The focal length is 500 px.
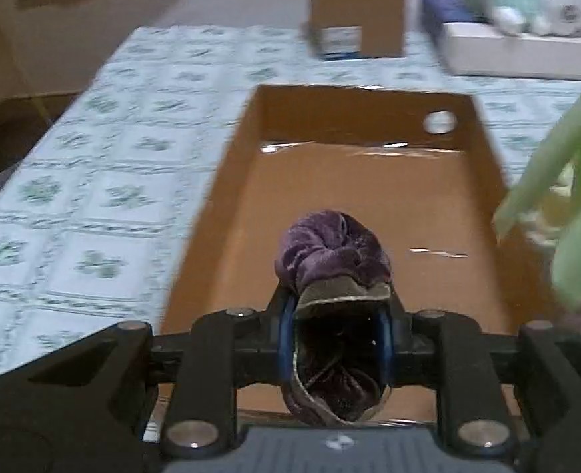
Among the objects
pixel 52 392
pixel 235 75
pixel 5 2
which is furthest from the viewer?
pixel 5 2

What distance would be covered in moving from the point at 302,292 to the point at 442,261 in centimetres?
26.7

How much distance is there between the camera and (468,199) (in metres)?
0.42

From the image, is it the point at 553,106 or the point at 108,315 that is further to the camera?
the point at 553,106

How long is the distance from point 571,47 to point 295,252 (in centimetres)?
65.0

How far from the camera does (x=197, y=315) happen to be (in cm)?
31.2

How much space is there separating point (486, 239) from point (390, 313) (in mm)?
298

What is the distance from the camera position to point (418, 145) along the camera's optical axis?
484 millimetres

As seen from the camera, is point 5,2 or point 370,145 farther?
point 5,2

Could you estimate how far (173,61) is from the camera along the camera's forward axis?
67.6 centimetres

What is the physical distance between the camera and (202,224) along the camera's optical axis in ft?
1.07

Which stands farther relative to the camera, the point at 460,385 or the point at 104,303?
the point at 104,303

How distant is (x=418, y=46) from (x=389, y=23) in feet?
0.29

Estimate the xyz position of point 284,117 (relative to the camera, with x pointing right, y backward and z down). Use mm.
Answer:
(-6, -483, -118)

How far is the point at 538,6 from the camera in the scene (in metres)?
0.57

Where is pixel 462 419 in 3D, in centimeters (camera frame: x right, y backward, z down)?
(2.4, -6.5, 2.7)

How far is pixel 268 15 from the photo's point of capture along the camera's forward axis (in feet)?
2.73

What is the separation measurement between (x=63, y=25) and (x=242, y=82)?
1.22 metres

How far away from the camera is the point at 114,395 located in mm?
74

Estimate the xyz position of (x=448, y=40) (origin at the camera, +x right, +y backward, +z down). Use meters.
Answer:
(0.216, -0.620, -0.267)

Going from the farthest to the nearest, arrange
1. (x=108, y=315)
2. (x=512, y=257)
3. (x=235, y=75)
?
(x=235, y=75) > (x=108, y=315) > (x=512, y=257)

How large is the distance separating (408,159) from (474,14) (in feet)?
1.17

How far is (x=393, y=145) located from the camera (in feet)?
1.60
